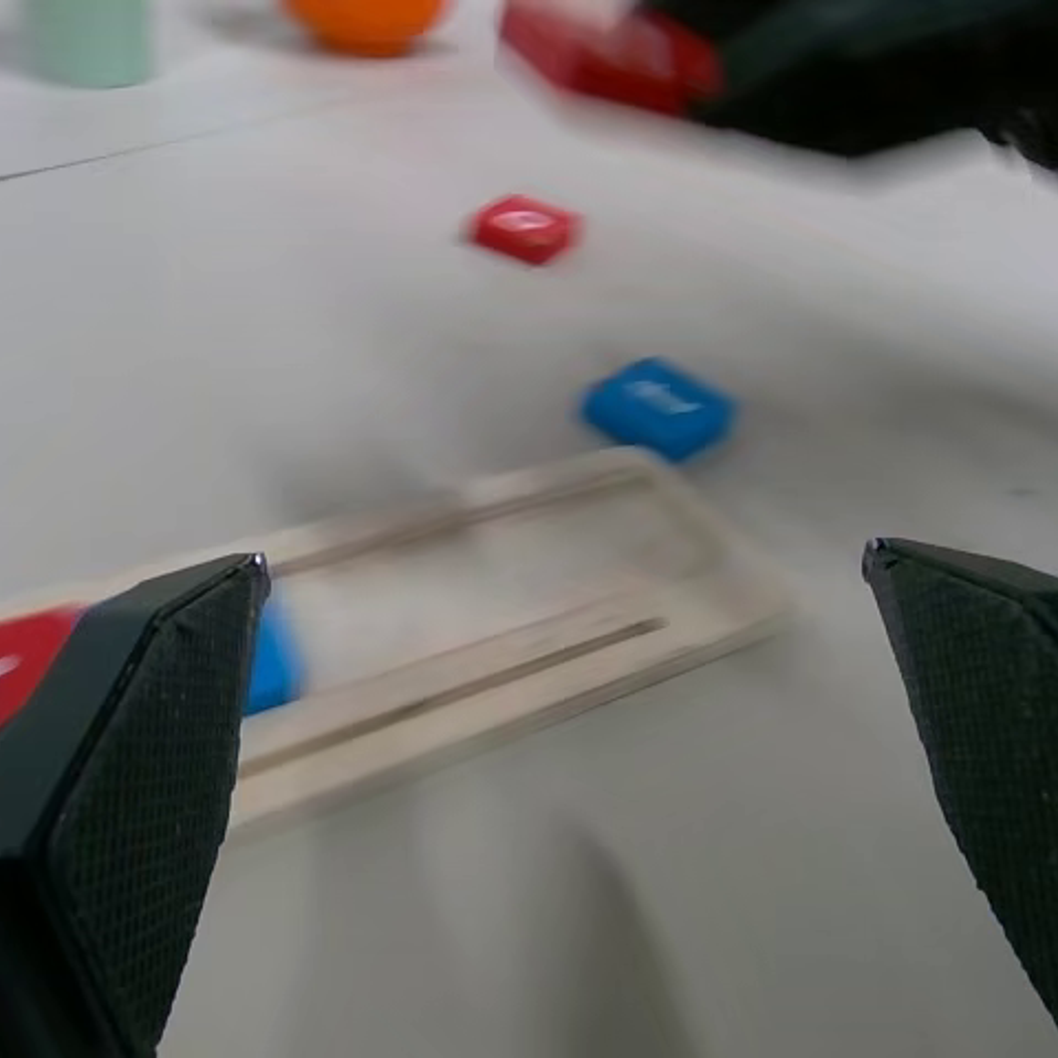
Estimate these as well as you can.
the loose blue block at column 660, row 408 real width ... 3.5 centimetres
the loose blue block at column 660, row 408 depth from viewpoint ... 22.3 centimetres
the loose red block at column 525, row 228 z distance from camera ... 29.5 centimetres
